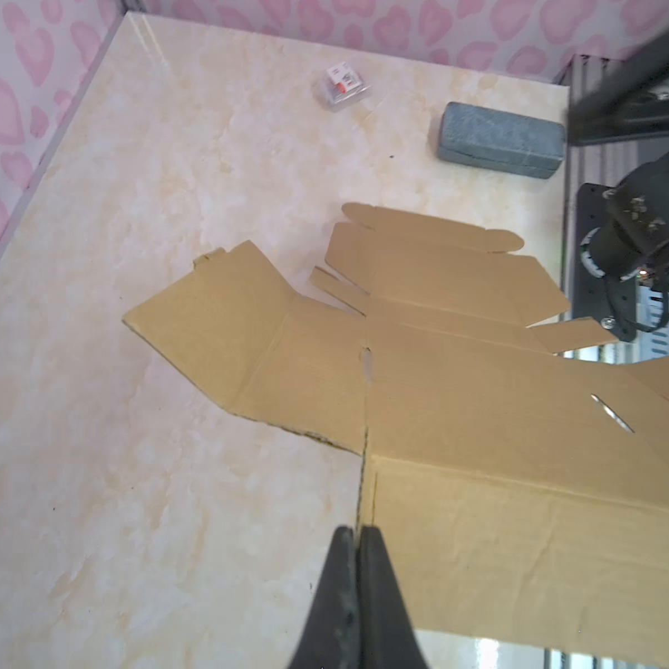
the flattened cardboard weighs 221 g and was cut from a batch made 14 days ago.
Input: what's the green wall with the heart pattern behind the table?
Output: the heart-patterned backdrop is pink, not green.
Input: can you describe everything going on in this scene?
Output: a flattened, unfolded cardboard box lies across a cream marble-look surface, with dark gripper fingers poking in at the bottom. further back there's a grey block and a small clear container with something white and red in it. the backdrop is pink with a heart pattern, and some dark robotic-looking hardware sits on a metal frame at the right.
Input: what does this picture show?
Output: a gripper's view of an opened-out brown cardboard box on a marble-look tabletop, with a couple of small items behind it.
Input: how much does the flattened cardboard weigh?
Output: 221 g
Input: Okay, and how long is the grey block at 500,142 (mm)? Use a full sentence.
Output: The longest side of the grey block at 500,142 is approximately 165 mm.
